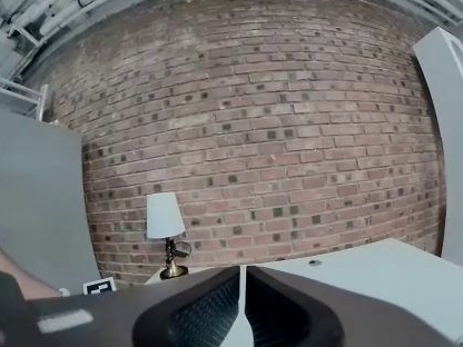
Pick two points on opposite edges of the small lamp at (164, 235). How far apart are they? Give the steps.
Actual span ~ 13.7 cm
Edge pixels: (151, 239), (185, 230)
Apparent span = sqrt((185 - 151)**2 + (239 - 230)**2) = 35 px
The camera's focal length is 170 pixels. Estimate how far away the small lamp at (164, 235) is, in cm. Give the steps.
Depth = focal length * actual span / apparent span = 170 * 13.7 / 35 = 66.5 cm
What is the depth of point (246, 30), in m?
0.728
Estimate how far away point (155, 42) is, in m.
0.738
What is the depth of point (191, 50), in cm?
73.6
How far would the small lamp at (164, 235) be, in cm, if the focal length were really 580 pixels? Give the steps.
Depth = focal length * actual span / apparent span = 580 * 13.7 / 35 = 227.0 cm
